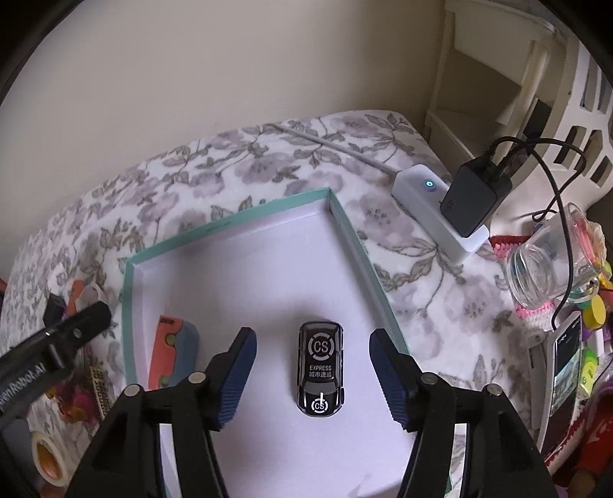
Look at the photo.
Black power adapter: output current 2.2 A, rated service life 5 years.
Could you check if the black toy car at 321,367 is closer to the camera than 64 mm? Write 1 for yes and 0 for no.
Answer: 0
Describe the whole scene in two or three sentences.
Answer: A white tray with a teal rim sits on a floral-patterned surface, holding a small black toy car and a red and blue-grey object. A white power strip with a black adapter plugged in lies beside it, and a clear glass mug and assorted small items are on the right. Black gripper fingers reach in from the bottom of the view.
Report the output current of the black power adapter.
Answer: The output current of the black power adapter is 2.2 A.
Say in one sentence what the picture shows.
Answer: The picture shows a black gripper over a teal-rimmed white tray that holds a small black toy car and a red and blue-grey object.
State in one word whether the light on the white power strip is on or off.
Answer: On
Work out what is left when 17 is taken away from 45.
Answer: 28 is left
